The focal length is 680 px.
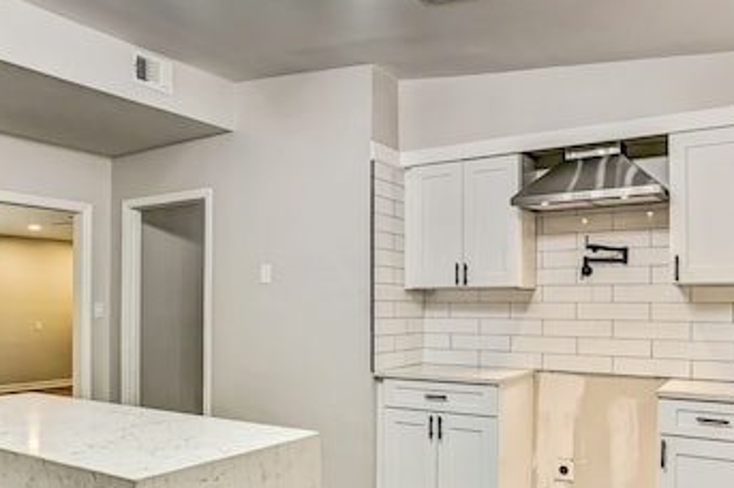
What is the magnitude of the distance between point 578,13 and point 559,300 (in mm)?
1573

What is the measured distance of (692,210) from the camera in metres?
3.32

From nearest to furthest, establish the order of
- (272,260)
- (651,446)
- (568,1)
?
(568,1)
(651,446)
(272,260)

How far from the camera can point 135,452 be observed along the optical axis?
172 centimetres

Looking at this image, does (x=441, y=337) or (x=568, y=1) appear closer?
(x=568, y=1)

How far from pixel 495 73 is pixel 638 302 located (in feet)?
4.99

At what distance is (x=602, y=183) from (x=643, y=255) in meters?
0.59

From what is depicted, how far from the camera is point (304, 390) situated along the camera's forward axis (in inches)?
161

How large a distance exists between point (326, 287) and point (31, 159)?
231cm

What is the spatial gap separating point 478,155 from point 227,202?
166cm

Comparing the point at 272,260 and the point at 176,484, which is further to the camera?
the point at 272,260

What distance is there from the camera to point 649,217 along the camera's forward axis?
3706 mm

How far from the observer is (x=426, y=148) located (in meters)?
4.18

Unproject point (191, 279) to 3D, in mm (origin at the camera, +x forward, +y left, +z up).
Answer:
(5512, 1431, -297)

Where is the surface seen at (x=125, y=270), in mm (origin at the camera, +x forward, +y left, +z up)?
(5056, 1810, -208)

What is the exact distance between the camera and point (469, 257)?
3.94 metres

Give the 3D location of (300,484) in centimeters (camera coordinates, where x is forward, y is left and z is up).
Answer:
(193, 19, -70)

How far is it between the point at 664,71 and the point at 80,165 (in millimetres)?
3906

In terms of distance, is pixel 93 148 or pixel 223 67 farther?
pixel 93 148

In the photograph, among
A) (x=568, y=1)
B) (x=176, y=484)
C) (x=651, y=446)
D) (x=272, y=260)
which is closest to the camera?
(x=176, y=484)

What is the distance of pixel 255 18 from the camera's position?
3.40 meters

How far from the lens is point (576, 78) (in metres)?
3.81

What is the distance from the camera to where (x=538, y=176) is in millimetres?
3887
